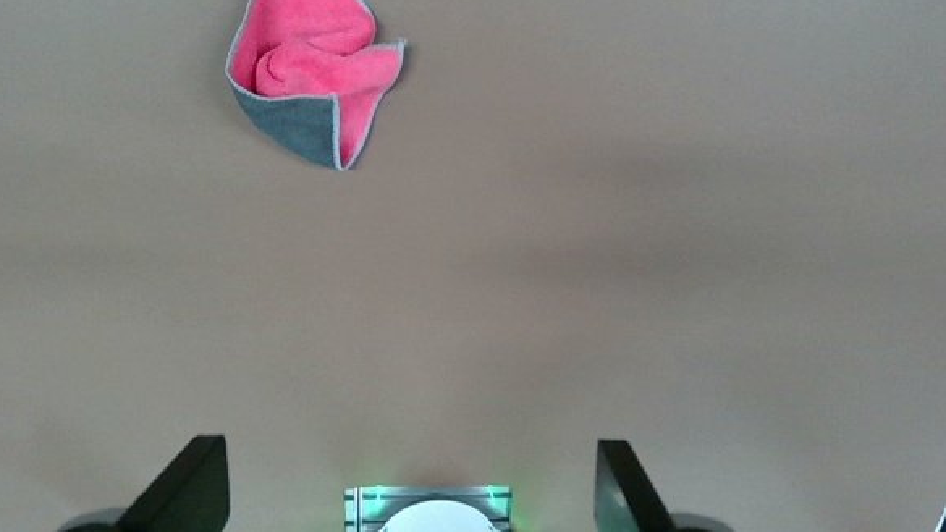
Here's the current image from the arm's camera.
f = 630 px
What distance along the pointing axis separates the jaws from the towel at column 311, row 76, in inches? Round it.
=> 15
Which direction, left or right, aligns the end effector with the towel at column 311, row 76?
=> left
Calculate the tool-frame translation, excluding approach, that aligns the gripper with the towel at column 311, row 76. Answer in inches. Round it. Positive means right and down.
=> -4, -6
